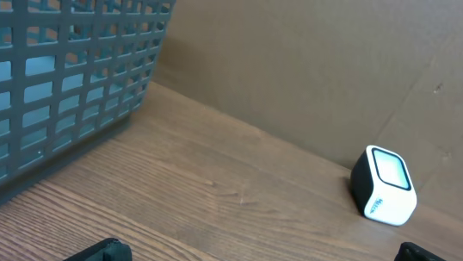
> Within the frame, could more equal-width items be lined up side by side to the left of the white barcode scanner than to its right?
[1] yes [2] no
1
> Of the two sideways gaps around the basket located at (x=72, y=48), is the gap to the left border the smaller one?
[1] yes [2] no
1
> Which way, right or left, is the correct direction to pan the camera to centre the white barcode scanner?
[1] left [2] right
2
